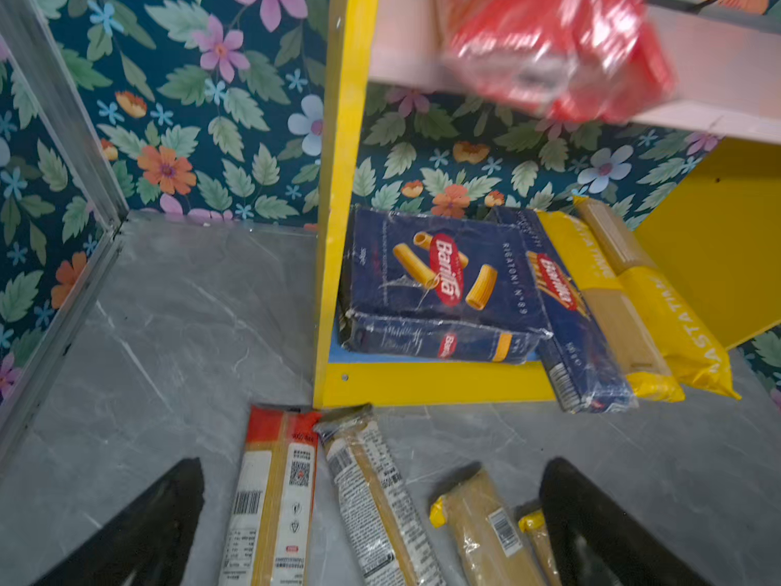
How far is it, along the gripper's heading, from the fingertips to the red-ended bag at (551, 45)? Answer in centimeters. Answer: 7.3 centimeters
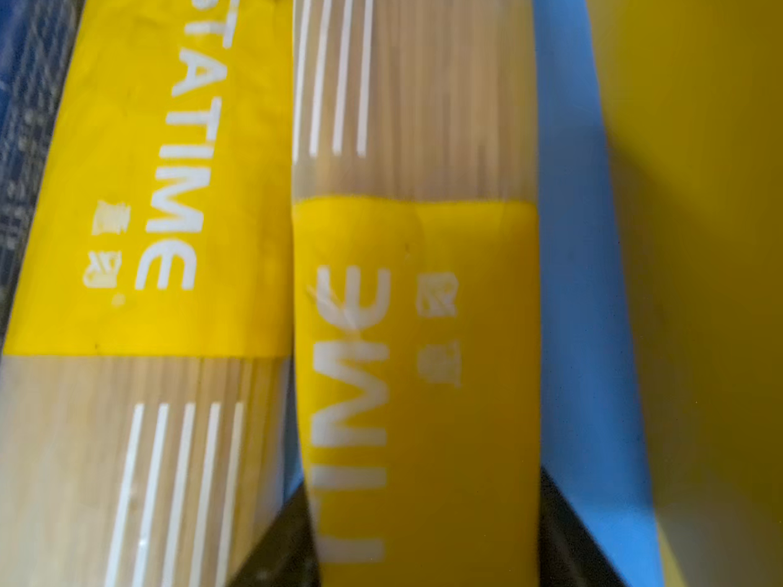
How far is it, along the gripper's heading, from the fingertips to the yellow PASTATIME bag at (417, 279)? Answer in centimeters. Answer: 1.6 centimeters
